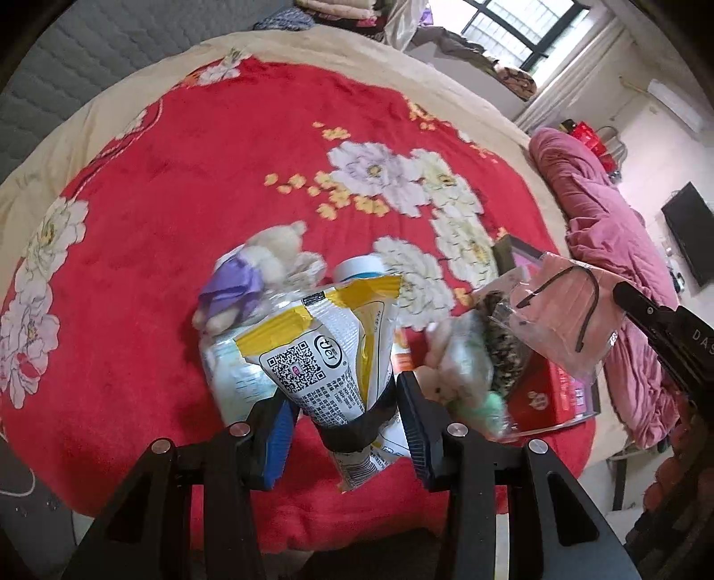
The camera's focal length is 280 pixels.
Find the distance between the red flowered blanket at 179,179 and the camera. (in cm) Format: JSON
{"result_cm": 23.5}
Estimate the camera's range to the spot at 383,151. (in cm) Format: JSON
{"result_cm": 40.1}
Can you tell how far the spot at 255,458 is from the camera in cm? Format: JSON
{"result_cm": 6.8}
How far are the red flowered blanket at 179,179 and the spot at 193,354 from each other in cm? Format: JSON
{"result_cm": 19.8}
